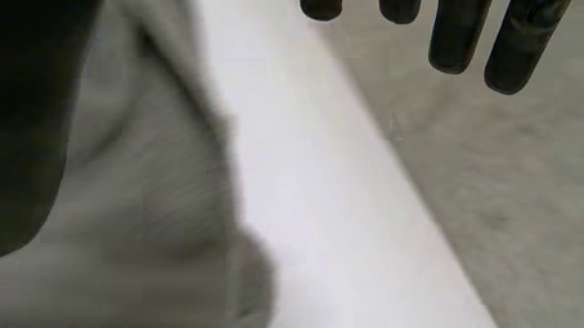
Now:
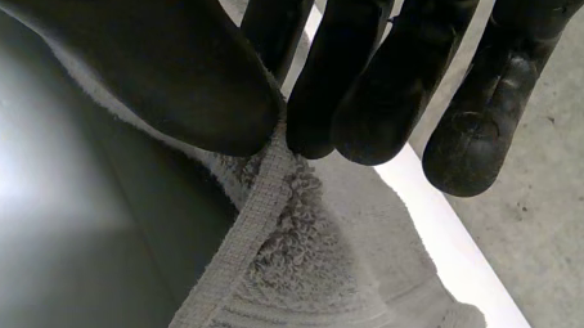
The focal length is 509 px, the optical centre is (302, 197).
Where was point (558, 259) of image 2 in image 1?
[532, 269]
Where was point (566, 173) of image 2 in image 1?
[542, 183]
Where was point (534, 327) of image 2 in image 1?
out of view
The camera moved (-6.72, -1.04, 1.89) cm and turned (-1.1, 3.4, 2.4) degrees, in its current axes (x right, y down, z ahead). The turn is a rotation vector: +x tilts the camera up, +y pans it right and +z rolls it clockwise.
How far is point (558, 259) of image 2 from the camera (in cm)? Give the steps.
Match in image 1: (532, 269)
Lens distortion: small
With the camera's turn undone = (532, 269) rotated by (1.1, -3.4, -2.4) degrees = (499, 249)
Parallax in x = 499 - 558 = -59 px
Pixels from centre = 499 - 302 = 197 px
Depth = (focal length * move right - pixels from centre * move ahead) / parallax = (509 * (-6.72) - 197 * 1.89) / (-59) = (-3420.48 - 372.33) / (-59) = -3792.81 / (-59) = 64.3 cm
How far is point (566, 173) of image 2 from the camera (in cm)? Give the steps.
Match in image 1: (542, 183)
Lens distortion: small
With the camera's turn undone = (542, 183) rotated by (1.1, -3.4, -2.4) degrees = (505, 165)
Parallax in x = 505 - 566 = -61 px
Pixels from centre = 505 - 302 = 203 px
Depth = (focal length * move right - pixels from centre * move ahead) / parallax = (509 * (-6.72) - 203 * 1.89) / (-61) = (-3420.48 - 383.67) / (-61) = -3804.15 / (-61) = 62.4 cm
